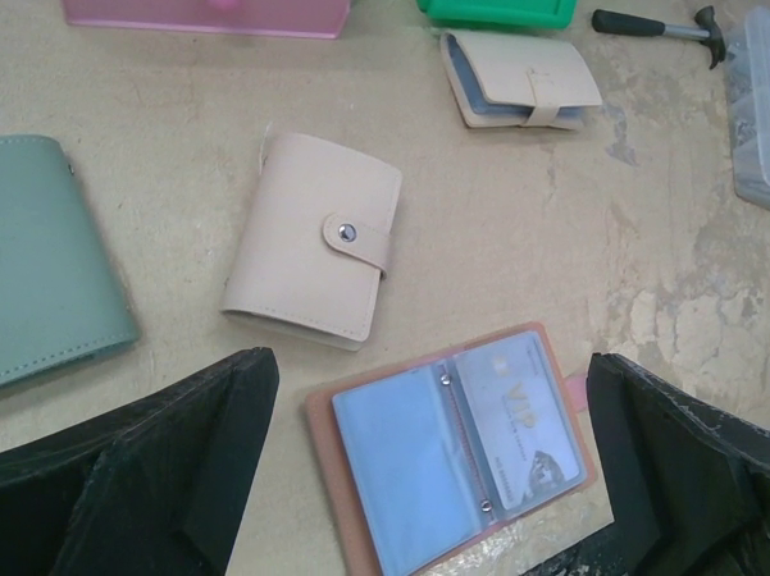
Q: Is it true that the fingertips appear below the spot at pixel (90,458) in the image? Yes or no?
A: no
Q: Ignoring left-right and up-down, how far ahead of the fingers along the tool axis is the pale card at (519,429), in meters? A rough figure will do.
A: 0.06 meters
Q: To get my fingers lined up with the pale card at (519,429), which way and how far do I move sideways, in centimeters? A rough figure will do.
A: right: 4 centimeters
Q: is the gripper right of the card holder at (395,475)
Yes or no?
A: yes
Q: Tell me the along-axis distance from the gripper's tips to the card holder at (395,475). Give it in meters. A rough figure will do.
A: 0.03 meters
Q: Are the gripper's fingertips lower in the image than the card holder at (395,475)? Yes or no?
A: no
